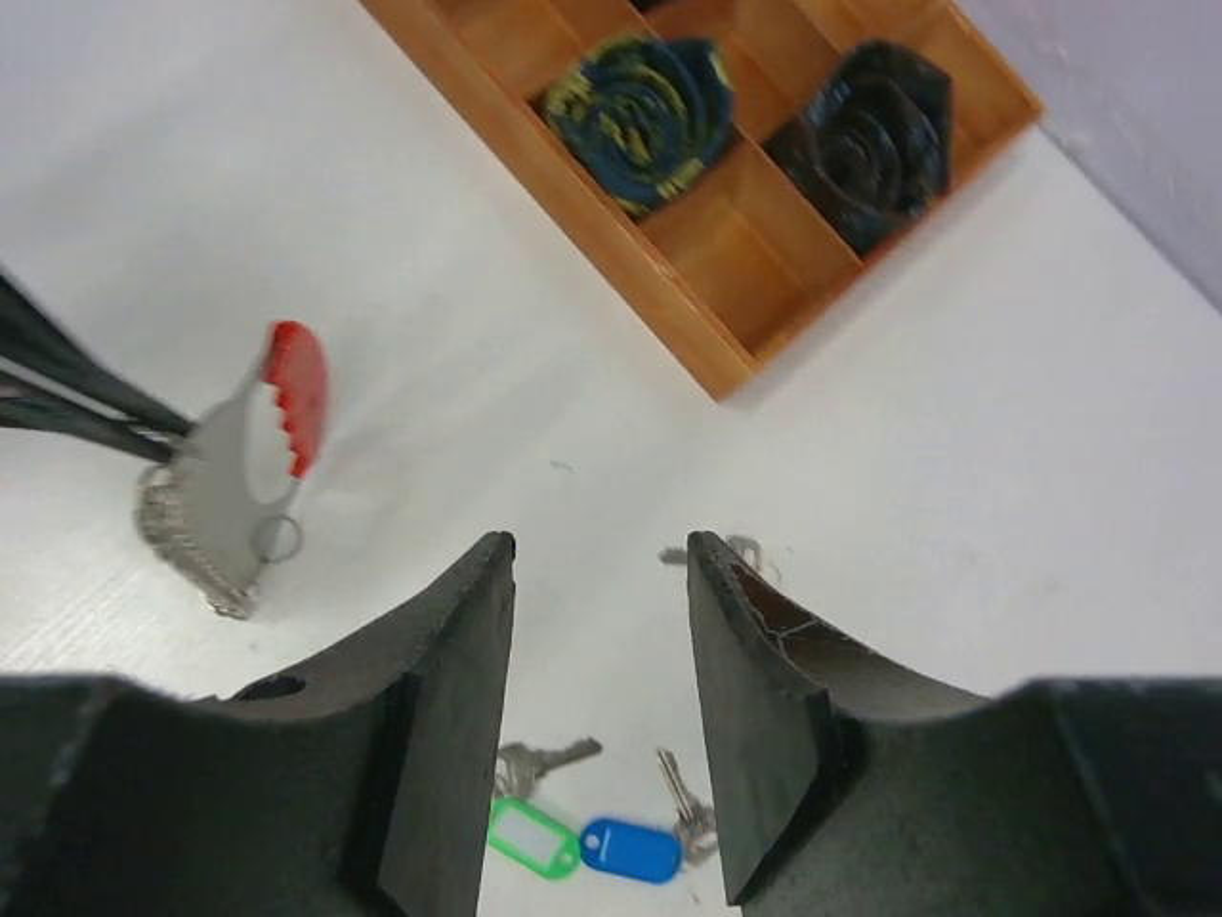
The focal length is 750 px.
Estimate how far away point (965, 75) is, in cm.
43.7
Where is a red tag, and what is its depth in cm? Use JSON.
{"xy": [294, 367], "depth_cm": 25.4}
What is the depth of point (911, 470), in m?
0.413
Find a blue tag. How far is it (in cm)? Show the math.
Pixel: (621, 849)
Endpoints: (582, 839), (680, 862)
Apparent size = √((680 - 582)² + (862 - 839)²) = 101 px
True size ≈ 4.6 cm
Depth = focal length · true size / apparent size = 750 · 4.6 / 101 = 34.2 cm
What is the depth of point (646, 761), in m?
0.347
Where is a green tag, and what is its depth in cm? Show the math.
Pixel: (527, 835)
Endpoints: (518, 862), (545, 816)
Apparent size = √((545 - 518)² + (862 - 816)²) = 53 px
True size ≈ 2.2 cm
Depth = focal length · true size / apparent size = 750 · 2.2 / 53 = 31.1 cm
